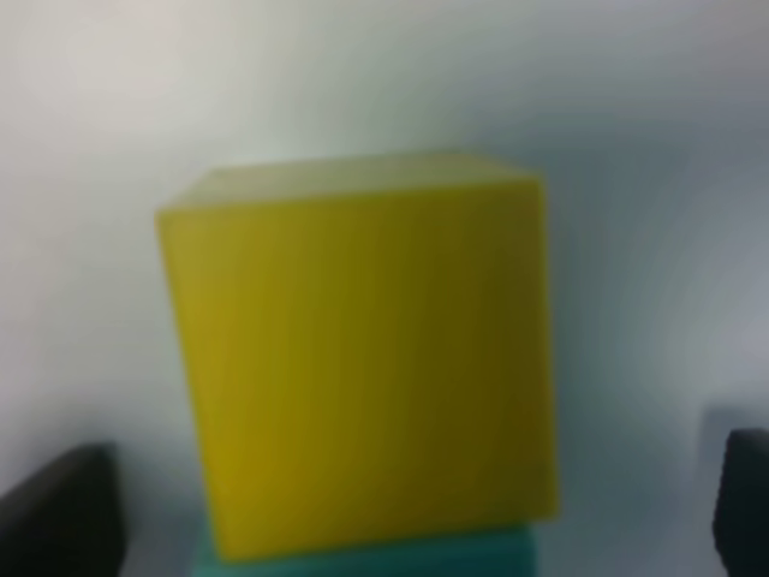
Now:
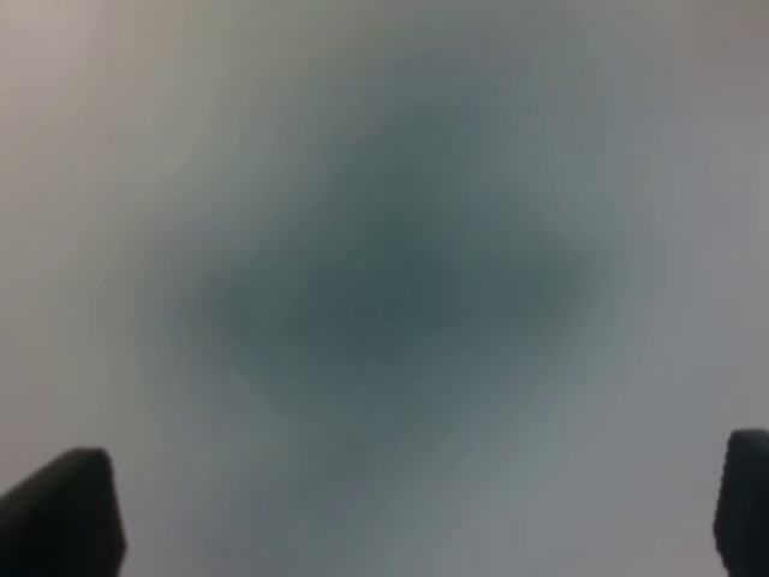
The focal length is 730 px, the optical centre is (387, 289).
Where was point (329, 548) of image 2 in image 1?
out of view
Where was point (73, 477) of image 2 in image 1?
on the gripper
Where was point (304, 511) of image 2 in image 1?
out of view
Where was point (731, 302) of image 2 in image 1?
out of view
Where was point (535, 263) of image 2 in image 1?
out of view
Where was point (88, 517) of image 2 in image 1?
on the gripper
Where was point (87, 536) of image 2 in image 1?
on the gripper
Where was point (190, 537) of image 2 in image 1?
out of view
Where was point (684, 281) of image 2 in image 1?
out of view
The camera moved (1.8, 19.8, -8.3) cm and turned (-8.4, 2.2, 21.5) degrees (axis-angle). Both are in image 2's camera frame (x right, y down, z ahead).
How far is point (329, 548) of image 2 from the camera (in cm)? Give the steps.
Same point in image 1: out of view, so can't triangulate
Estimated depth ≈ 30.3 cm
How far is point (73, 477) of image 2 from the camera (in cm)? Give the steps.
Same point in image 1: it moves with the camera, so can't triangulate
Estimated depth ≈ 10.5 cm
